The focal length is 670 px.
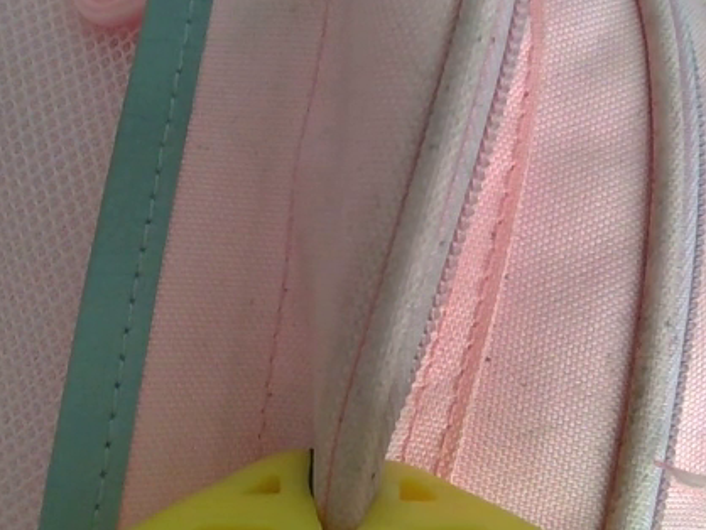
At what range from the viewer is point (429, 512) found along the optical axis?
75 mm

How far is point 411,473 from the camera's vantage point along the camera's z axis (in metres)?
0.085

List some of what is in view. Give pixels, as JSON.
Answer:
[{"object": "zip", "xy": [470, 179]}]

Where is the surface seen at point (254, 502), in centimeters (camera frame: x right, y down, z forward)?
(-1.1, 2.8, 7.7)

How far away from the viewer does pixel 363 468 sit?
0.267ft

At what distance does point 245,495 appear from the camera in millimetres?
79

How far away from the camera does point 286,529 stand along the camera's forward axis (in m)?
0.072

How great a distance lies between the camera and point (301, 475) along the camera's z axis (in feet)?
0.276

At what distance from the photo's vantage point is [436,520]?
7.4 centimetres

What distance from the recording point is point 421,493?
8.0 cm
